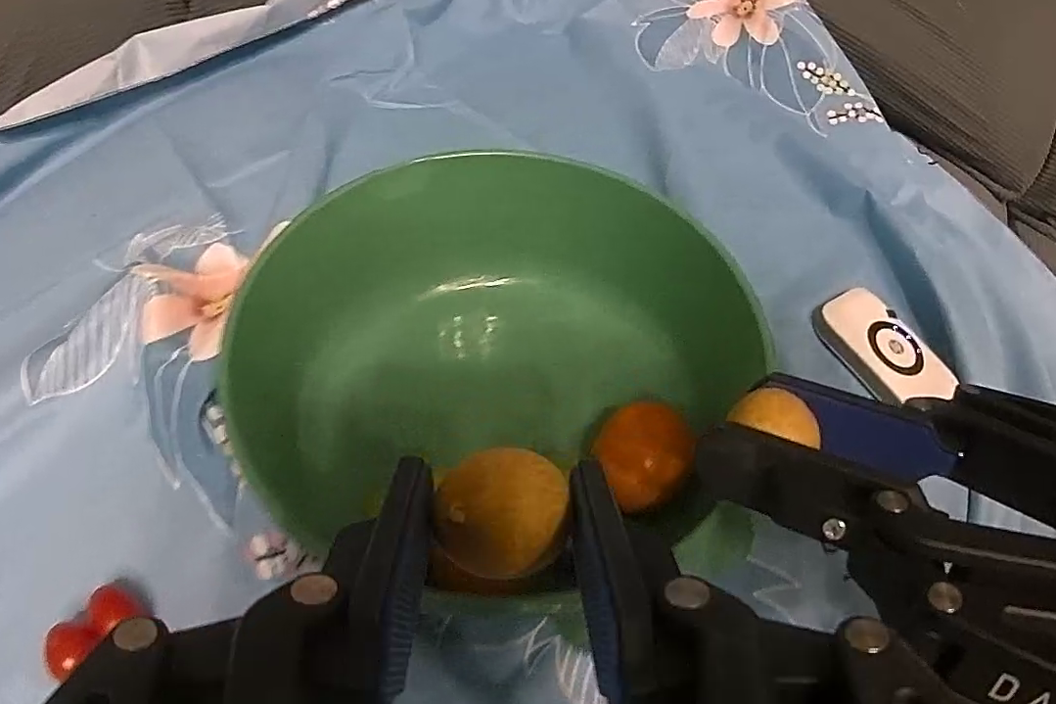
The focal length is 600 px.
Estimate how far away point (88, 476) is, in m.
0.239
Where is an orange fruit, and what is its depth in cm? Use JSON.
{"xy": [644, 448], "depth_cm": 22.2}
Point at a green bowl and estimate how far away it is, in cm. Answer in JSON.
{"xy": [448, 307], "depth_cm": 30.1}
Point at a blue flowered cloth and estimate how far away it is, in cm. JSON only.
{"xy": [73, 294], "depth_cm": 30.8}
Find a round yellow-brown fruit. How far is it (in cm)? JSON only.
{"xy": [503, 501], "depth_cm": 10.5}
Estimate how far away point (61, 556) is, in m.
0.213
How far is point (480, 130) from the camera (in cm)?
42.7
